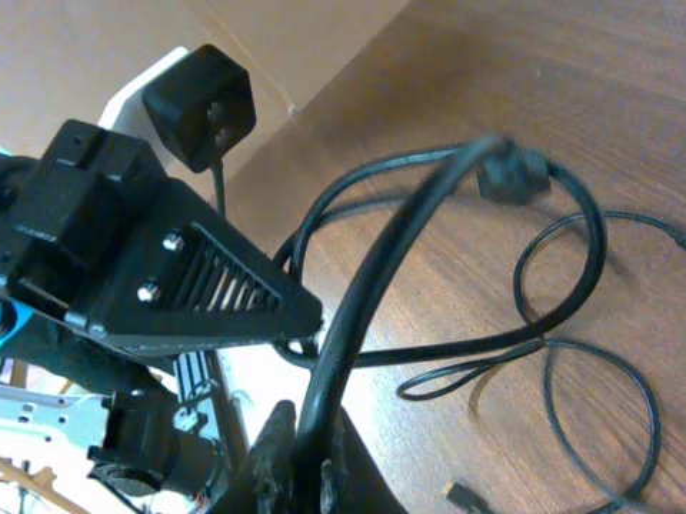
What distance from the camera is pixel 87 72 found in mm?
731

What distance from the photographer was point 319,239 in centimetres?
66.6

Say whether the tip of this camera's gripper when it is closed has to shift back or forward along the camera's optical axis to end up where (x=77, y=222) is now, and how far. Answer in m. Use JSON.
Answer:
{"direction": "forward", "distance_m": 0.051}

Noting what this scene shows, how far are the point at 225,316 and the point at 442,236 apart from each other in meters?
0.406

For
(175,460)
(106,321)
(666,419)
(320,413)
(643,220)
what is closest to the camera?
(320,413)

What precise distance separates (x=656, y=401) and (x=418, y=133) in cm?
43.9

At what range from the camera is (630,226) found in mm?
420

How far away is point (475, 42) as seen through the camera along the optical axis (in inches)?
27.34

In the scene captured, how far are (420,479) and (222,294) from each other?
1.043 feet

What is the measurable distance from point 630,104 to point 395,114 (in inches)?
12.60

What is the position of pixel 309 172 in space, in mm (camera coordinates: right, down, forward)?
(-57, -142, 773)

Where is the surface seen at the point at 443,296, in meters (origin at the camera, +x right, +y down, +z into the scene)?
(0.105, 0.041, 0.493)

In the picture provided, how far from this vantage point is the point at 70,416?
0.403m

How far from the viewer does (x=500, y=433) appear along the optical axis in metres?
0.391

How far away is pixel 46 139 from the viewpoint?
2.498 feet

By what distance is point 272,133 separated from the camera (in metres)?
0.913

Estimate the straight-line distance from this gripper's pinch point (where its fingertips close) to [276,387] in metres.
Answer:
0.488

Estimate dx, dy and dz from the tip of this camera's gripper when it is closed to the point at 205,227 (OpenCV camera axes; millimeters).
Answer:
(-46, -46, 78)

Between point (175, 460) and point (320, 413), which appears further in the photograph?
point (175, 460)

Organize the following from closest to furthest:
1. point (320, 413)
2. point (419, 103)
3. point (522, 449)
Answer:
point (320, 413) → point (522, 449) → point (419, 103)

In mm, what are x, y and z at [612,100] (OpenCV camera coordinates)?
(282, -165, 501)

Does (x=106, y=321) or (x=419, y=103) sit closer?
(x=106, y=321)

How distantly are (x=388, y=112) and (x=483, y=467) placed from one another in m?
0.531

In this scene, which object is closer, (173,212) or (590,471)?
(173,212)

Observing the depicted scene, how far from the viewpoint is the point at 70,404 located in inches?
16.09

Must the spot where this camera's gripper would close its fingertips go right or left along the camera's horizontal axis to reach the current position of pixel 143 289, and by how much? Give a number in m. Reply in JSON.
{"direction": "left", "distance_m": 0.065}

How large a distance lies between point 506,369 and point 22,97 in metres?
0.808
